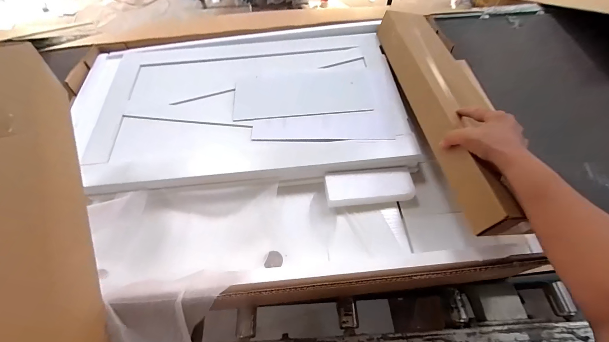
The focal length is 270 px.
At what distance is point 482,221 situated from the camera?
14.97 inches

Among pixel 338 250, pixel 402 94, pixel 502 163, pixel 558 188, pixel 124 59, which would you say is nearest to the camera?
pixel 558 188

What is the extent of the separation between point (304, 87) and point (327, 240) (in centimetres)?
34.4

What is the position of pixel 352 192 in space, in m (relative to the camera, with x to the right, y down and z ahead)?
(0.090, 0.041, 0.513)

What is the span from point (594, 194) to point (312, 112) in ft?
2.939

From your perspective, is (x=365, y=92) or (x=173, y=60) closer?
(x=365, y=92)

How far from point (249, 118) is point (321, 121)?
15.3 centimetres

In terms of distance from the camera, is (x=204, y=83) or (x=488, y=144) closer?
(x=488, y=144)

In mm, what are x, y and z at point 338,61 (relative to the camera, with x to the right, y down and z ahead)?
(83, -272, 679)

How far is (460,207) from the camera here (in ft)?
1.421

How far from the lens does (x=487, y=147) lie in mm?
385

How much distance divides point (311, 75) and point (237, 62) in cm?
18.3

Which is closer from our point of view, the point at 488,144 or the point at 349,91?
the point at 488,144

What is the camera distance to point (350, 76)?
2.094 ft

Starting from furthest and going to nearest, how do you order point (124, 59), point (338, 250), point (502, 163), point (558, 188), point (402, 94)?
point (124, 59), point (402, 94), point (338, 250), point (502, 163), point (558, 188)

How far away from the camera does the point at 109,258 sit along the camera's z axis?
19.21 inches

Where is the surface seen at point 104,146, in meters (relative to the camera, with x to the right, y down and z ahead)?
(-0.401, -0.049, 0.551)

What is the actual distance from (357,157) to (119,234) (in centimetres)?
46.3

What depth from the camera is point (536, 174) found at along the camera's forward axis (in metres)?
0.325

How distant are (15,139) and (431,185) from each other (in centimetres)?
62.5

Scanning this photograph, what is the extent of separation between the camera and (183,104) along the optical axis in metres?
0.599

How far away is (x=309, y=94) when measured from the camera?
61.8 cm

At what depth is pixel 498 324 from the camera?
50.5cm
